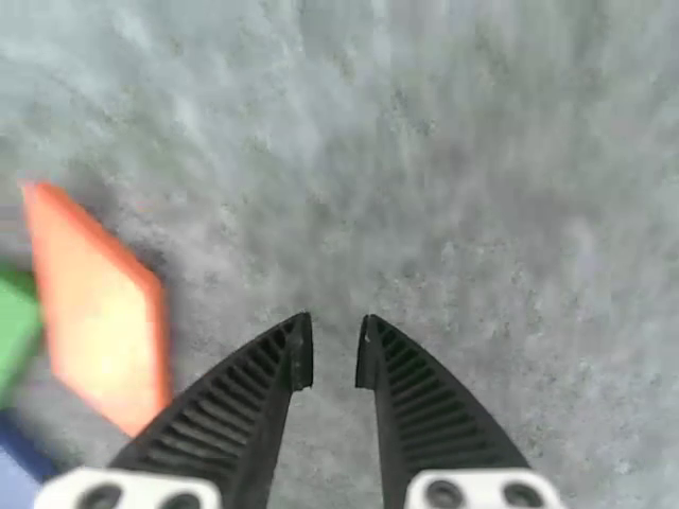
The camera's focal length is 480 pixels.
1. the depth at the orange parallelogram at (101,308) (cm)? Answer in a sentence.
Along the camera's viewing axis, the orange parallelogram at (101,308) is 11.4 cm out.
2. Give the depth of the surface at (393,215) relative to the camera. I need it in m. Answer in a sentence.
The range from the camera to the surface at (393,215) is 0.122 m.
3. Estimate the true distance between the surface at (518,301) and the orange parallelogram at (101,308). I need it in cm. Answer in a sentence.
The orange parallelogram at (101,308) lies at a distance from the surface at (518,301) of about 10.5 cm.
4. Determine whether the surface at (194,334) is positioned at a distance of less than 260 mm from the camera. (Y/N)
Y
